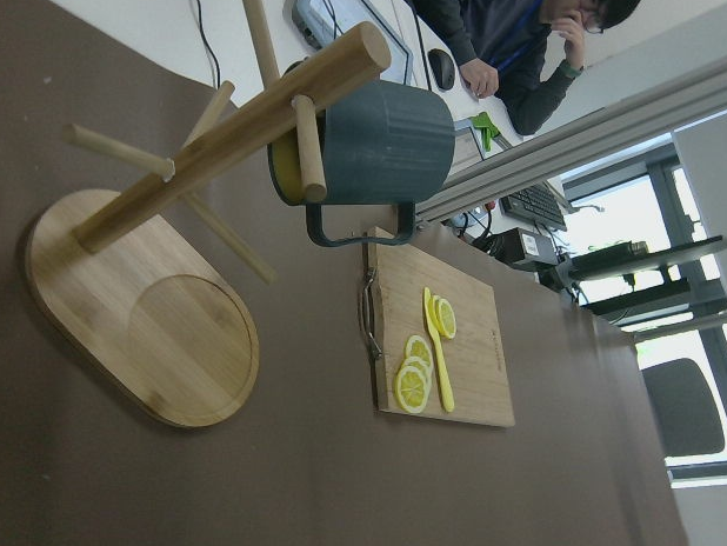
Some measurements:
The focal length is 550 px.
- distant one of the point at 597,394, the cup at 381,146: The point at 597,394.
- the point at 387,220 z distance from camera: 77.6 centimetres.
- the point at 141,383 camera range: 41.8 centimetres.
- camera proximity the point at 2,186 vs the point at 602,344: The point at 2,186.
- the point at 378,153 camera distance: 32.3 centimetres.
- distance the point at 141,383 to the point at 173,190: 16.3 centimetres.
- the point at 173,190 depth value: 34.4 centimetres.
